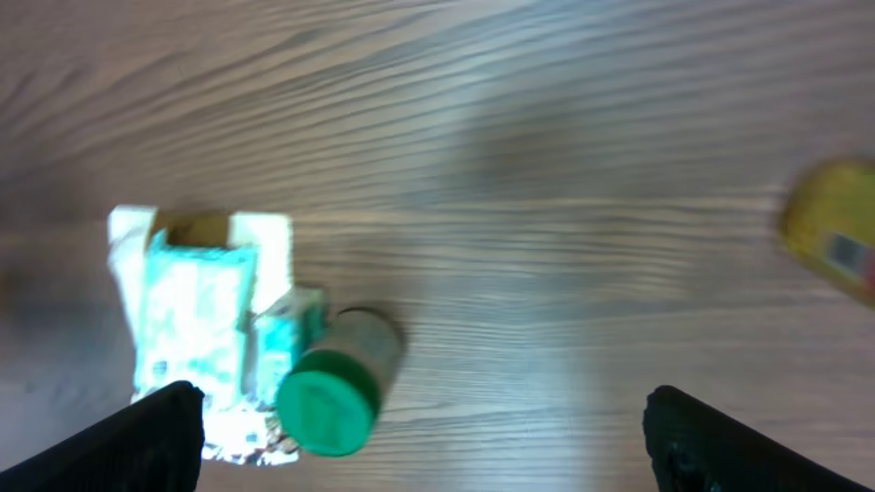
Question: How far is the green lid at x=326, y=405 from where the picture was taken?
Answer: 271 millimetres.

Question: how wide the green lid at x=326, y=405 is?
Answer: 61 millimetres.

